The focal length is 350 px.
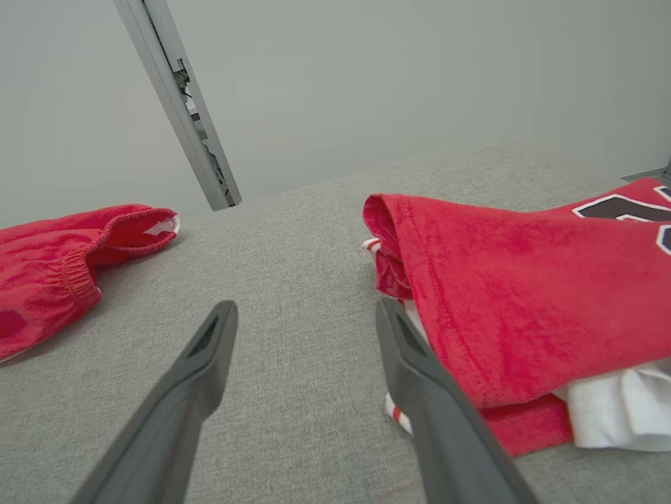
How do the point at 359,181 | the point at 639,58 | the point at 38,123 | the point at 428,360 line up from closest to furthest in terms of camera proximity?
the point at 428,360
the point at 359,181
the point at 38,123
the point at 639,58

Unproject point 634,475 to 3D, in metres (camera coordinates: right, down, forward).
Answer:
(0.112, 0.083, 0.126)

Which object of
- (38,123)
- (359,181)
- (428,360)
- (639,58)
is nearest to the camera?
(428,360)

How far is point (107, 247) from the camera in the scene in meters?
0.28

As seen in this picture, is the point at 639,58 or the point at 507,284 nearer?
the point at 507,284

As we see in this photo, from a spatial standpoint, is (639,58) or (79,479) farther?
(639,58)

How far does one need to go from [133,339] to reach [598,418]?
0.26 m

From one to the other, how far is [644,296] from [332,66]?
1.873 feet

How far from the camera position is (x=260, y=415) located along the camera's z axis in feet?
0.55

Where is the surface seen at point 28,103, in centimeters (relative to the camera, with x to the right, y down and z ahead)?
(-50.1, -24.5, 52.1)

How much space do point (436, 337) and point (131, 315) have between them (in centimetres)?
22.9

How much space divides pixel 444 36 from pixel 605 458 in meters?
0.65

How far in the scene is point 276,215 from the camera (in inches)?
13.87

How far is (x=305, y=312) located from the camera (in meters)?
0.22

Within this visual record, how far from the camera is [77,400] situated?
193 millimetres

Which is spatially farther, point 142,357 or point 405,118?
point 405,118

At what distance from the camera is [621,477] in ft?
0.41

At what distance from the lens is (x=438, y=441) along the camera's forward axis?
6.7 cm

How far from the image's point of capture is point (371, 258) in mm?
258

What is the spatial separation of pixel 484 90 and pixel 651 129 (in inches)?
15.28

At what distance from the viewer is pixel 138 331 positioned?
0.773ft

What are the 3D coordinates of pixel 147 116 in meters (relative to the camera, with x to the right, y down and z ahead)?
(-0.322, -0.233, 0.578)

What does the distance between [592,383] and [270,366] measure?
0.15m
